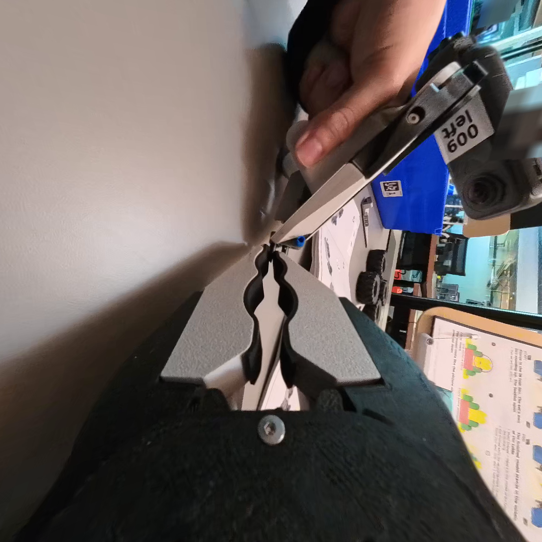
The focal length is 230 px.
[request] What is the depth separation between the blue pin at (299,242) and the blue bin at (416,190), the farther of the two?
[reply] 21.3 cm.
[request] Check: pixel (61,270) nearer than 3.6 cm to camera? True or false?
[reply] false
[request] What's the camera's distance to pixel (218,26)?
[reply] The depth is 12.3 cm.
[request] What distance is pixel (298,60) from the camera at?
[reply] The camera is 16.2 cm from pixel (298,60).
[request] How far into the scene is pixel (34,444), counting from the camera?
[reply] 8.1 cm, roughly.
